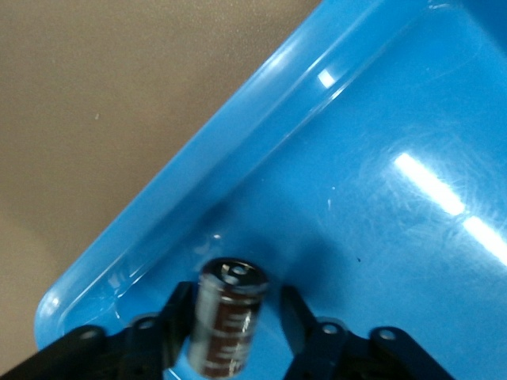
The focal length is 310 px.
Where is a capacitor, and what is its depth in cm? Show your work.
Pixel: (233, 285)
Edge pixels: (194, 314), (255, 323)
Apparent size = √((255 - 194)² + (323 - 314)²) = 62 px
Physical size ≈ 2.6 cm
Distance from the camera = focal length × physical size / apparent size = 310 × 2.6 / 62 = 13.0 cm
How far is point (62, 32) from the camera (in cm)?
14.2
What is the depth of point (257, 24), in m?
0.128
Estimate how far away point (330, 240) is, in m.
0.141
